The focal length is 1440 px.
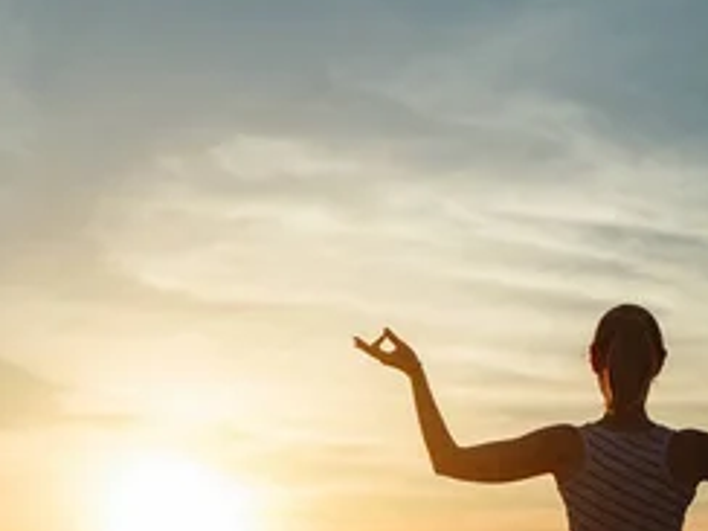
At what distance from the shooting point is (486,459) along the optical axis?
7.49 meters

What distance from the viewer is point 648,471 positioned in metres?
7.38

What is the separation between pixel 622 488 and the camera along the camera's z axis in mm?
7380

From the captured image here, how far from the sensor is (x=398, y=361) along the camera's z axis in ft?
25.0
